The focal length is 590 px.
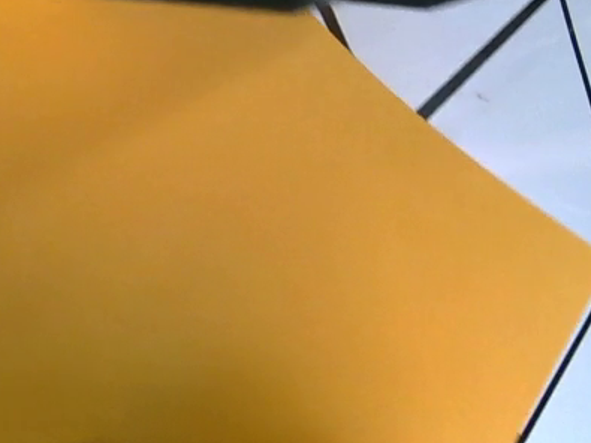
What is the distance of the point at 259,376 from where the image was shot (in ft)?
0.360

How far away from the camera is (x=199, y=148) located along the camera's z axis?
0.340ft

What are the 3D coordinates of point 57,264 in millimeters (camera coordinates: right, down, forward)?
(-36, 6, 86)

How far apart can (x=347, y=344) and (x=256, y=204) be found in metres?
0.037

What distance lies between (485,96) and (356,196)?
6.1 centimetres

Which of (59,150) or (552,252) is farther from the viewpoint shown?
(552,252)

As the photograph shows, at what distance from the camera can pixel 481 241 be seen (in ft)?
0.513

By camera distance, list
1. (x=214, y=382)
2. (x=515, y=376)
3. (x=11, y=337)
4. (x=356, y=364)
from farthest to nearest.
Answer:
(x=515, y=376)
(x=356, y=364)
(x=214, y=382)
(x=11, y=337)

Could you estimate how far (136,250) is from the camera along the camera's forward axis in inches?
3.73

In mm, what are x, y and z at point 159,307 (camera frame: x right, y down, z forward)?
(-23, 14, 97)

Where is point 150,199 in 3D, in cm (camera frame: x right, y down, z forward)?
(-2.4, -0.4, 9.7)

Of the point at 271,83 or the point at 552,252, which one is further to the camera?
the point at 552,252

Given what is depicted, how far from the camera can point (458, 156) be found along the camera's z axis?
15.4cm

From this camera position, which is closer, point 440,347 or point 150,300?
point 150,300

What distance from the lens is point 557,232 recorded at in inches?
7.44

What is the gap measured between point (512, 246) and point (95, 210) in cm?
11.9

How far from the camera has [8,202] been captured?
0.268ft

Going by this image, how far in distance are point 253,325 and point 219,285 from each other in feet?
0.035

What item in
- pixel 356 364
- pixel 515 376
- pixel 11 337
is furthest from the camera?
pixel 515 376

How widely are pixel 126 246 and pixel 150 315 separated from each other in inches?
0.48

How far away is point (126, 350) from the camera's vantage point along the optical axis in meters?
0.093

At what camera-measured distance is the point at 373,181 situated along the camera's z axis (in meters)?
0.131

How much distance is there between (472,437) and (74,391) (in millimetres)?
107
